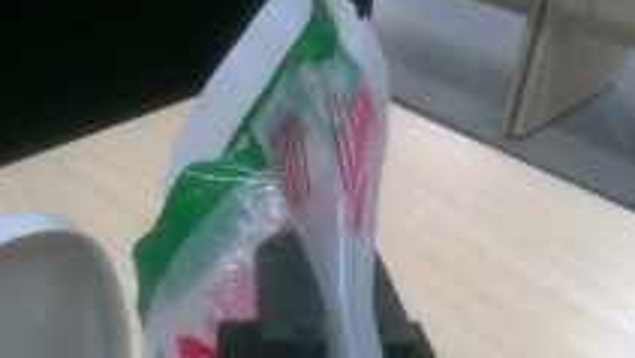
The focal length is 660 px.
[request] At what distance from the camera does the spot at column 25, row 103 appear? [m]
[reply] About 0.790 metres from the camera.
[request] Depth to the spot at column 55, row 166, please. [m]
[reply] Depth: 0.488 metres.
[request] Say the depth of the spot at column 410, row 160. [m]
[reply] 0.528 metres.
